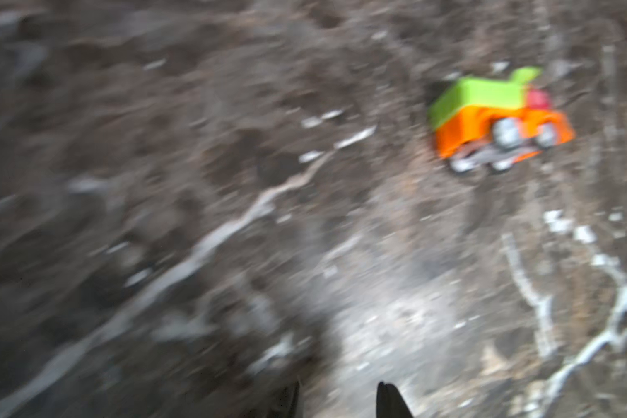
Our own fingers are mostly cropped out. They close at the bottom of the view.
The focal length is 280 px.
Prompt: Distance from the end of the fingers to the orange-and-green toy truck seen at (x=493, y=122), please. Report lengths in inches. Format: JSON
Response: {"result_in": 4}

